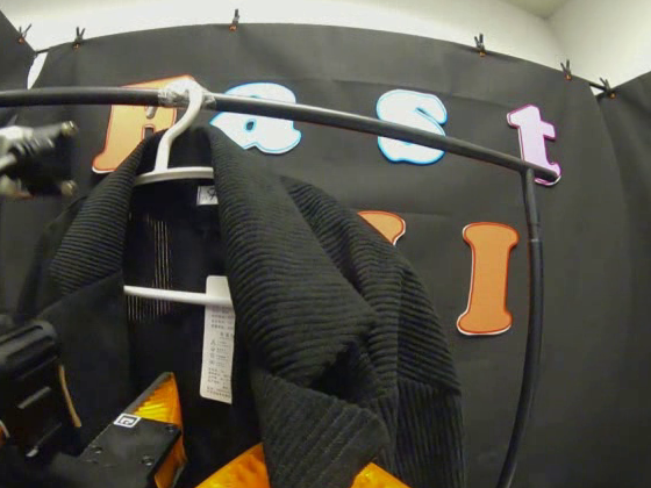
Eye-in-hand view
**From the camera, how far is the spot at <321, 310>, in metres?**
It's 0.15 metres away.

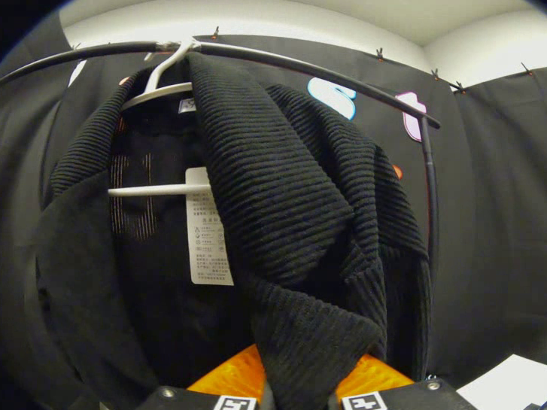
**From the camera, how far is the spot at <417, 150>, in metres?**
It's 0.83 metres away.

